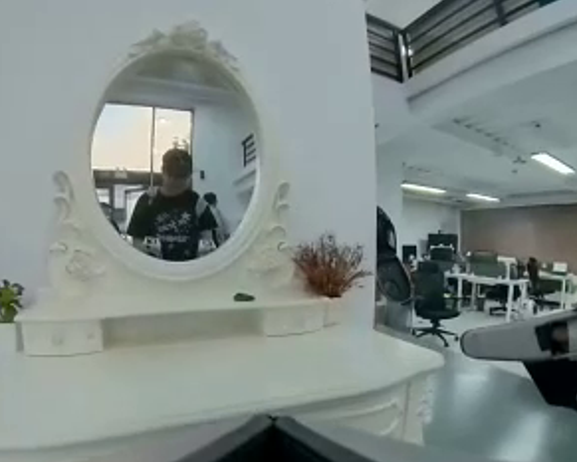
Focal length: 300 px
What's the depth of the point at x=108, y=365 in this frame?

~18.4 inches

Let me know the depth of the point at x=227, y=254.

~30.2 inches

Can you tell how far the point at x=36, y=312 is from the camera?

~19.3 inches

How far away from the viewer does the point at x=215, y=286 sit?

~29.9 inches

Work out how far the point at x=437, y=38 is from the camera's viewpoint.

~104.5 inches

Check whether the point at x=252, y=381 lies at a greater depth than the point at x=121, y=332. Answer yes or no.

No

